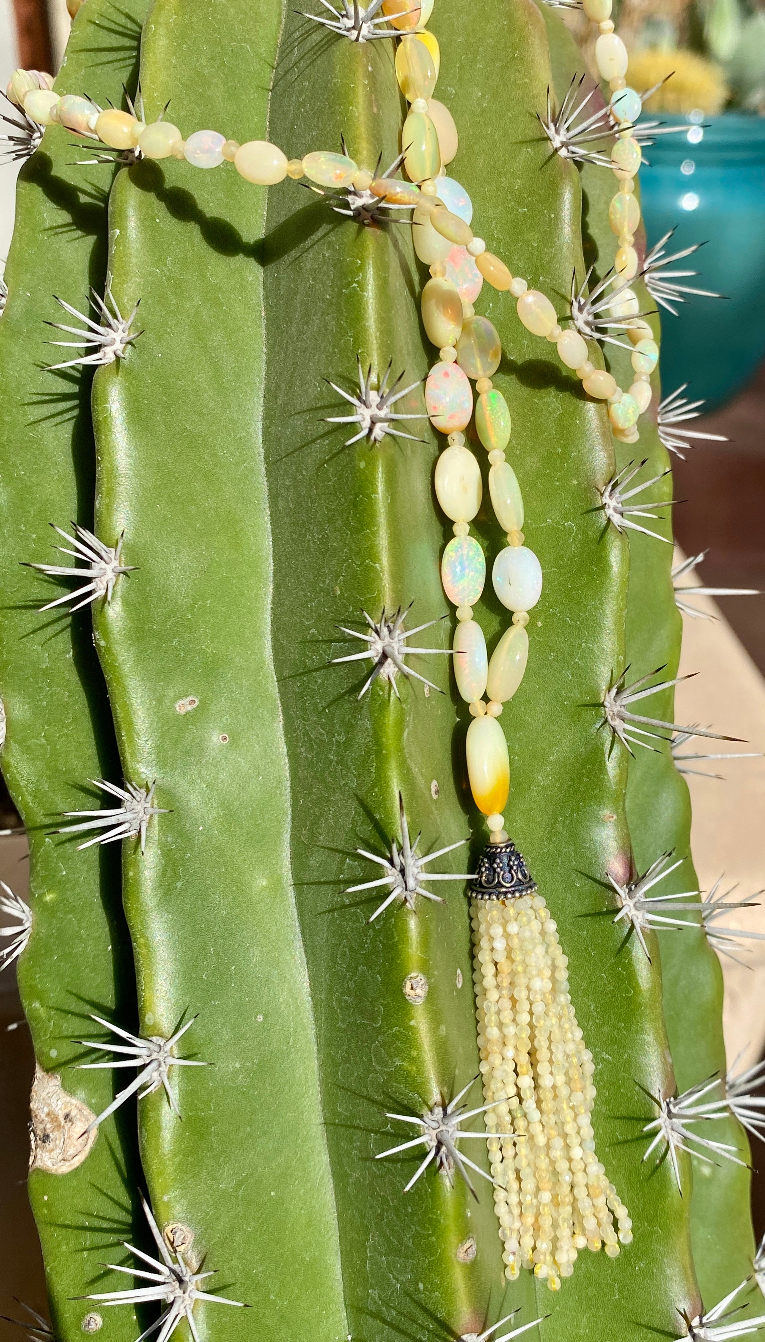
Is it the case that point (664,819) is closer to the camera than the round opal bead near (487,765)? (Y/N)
N
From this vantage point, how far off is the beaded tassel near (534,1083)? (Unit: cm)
20.9
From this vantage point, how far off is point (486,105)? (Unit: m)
0.221
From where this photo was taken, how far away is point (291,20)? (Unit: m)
0.214
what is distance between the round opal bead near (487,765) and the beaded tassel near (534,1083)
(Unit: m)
0.048
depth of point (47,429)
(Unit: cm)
20.8
